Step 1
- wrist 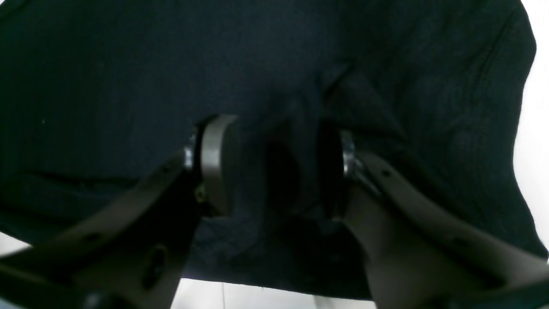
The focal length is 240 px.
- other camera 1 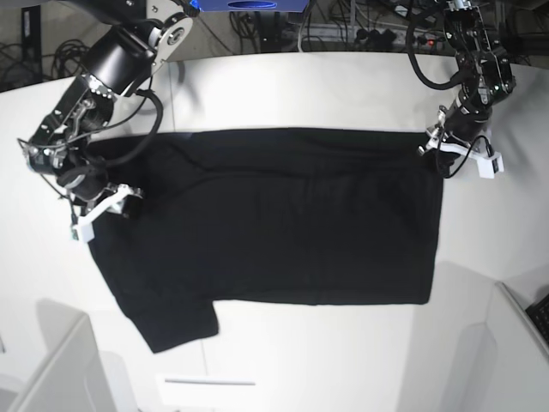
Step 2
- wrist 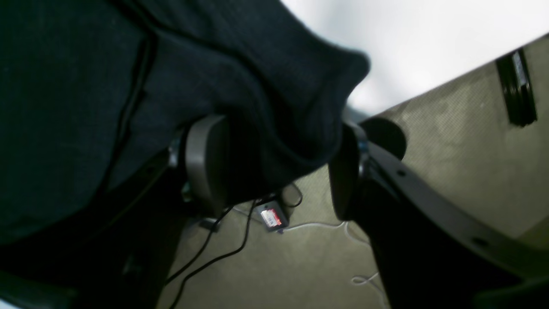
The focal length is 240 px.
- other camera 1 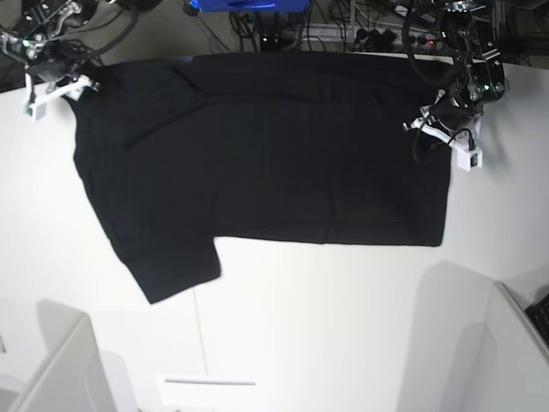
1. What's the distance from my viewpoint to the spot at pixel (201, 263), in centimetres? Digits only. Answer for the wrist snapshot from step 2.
111.7
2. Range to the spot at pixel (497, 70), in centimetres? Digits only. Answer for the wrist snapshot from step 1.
12.9
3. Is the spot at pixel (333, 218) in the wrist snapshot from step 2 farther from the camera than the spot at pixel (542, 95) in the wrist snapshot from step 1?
yep
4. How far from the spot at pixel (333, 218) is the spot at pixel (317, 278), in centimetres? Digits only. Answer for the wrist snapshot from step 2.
32.9
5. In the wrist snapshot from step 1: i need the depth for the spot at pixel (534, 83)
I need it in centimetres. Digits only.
13.8
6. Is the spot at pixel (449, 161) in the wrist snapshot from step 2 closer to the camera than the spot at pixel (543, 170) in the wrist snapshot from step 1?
nope
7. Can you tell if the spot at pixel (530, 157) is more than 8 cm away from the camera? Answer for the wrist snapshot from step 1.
yep
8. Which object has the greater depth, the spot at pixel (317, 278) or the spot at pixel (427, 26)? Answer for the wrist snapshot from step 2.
spot at pixel (317, 278)
